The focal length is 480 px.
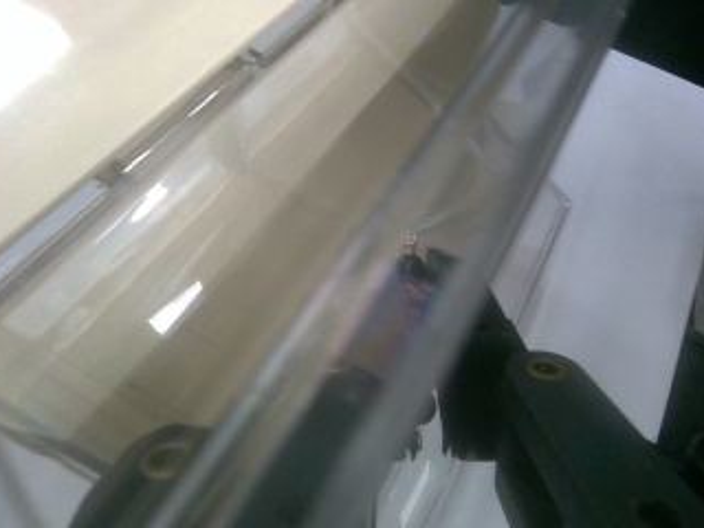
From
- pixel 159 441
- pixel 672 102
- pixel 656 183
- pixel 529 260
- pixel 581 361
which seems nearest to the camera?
pixel 159 441

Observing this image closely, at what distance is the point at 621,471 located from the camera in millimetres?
48

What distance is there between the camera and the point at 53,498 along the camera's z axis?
0.937ft

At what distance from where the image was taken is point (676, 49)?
1.101 metres

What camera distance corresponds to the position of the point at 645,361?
349mm

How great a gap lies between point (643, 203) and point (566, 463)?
1.492 ft

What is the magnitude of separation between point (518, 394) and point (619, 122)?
0.510 meters

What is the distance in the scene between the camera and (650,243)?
404 mm

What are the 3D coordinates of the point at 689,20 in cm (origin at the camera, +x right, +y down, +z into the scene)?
(76.6, -55.2, 104.6)

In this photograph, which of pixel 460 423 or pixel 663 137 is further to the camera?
pixel 663 137

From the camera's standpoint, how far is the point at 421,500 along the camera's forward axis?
0.969 feet

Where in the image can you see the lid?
(265,273)

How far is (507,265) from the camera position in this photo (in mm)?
385

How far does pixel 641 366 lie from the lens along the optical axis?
0.347 metres

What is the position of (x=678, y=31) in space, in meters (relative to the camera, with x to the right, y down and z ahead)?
(0.757, -0.538, 1.070)

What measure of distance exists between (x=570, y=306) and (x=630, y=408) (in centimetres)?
8.3

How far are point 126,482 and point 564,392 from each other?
2.17 inches

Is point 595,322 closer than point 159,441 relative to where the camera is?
No
